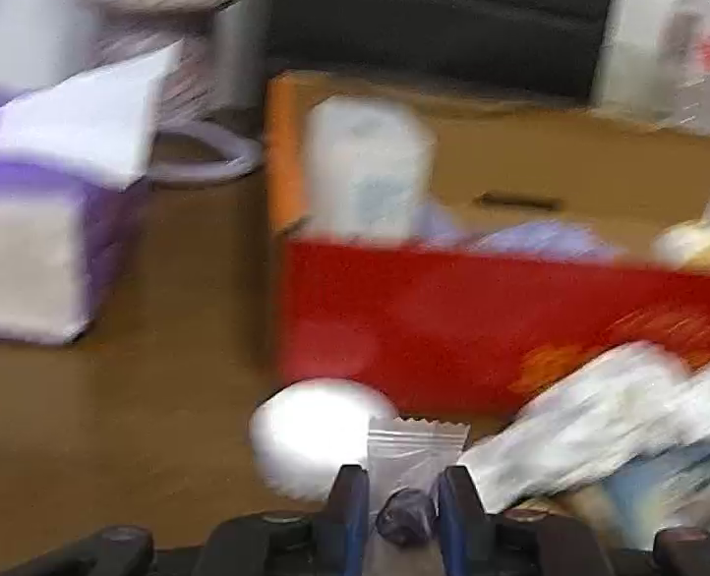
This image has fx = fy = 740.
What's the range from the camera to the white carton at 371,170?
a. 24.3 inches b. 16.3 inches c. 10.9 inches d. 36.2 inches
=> c
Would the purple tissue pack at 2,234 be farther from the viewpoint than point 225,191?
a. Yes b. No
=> b
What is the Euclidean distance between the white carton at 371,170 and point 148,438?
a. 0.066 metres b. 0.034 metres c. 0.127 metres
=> c
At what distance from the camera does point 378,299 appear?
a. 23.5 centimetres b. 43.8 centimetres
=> a
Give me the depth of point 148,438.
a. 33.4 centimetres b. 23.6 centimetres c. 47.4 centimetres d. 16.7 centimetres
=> b
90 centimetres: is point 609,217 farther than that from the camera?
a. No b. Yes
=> a
